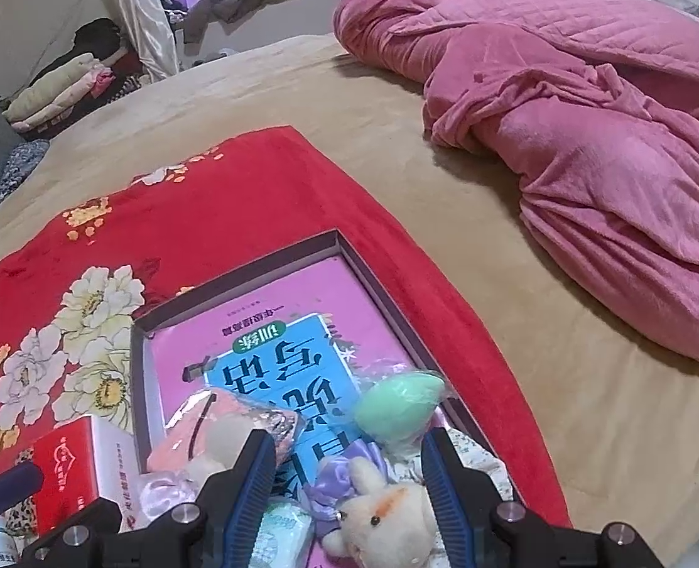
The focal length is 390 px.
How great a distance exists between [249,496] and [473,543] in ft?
0.185

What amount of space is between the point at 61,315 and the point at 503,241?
0.558 metres

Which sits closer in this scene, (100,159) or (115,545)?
(115,545)

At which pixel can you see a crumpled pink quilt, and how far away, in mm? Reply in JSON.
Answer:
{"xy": [638, 164], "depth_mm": 267}

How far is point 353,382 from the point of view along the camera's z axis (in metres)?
0.288

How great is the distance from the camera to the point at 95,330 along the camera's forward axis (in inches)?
15.29

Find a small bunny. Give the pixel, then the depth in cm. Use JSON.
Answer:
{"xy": [387, 528], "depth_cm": 15.7}

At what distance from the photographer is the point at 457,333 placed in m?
0.299

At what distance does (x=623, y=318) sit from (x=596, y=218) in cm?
9.5

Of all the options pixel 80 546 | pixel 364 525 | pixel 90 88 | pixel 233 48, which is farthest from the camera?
pixel 233 48

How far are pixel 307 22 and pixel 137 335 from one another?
287.2cm

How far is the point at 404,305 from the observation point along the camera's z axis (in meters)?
0.332

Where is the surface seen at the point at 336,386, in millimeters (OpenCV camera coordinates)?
(-10, 78, 287)

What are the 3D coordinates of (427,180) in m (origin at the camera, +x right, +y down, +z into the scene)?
(0.104, -0.142, 0.501)

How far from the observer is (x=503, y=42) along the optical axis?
0.487 metres

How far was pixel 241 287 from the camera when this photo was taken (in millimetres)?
369

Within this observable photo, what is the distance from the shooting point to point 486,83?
424 millimetres

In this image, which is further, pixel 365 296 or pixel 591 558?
pixel 365 296

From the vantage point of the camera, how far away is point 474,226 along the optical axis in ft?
1.366
